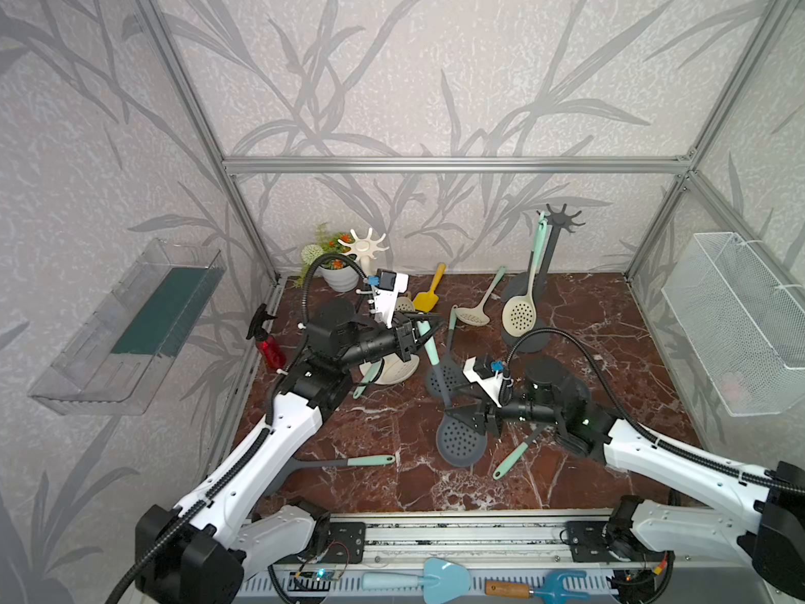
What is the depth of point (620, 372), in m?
1.005
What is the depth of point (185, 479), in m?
0.840
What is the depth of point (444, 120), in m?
0.896
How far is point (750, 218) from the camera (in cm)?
81.6
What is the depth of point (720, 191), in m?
0.892
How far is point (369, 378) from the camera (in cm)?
98.3
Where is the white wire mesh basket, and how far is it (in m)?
(771, 361), 0.618 m
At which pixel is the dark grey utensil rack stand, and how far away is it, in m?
(535, 339), 0.628 m
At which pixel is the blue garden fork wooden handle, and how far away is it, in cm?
(510, 589), 68.4 cm
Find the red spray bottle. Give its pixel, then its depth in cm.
(266, 342), 94.6 cm
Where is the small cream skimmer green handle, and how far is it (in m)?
(476, 315), 1.109 m
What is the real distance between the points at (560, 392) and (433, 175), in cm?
68.4
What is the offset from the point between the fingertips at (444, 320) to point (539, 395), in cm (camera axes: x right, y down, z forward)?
14.6, 11.5, -7.6
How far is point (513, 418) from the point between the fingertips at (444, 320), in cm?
20.5
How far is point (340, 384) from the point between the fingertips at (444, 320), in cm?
21.1
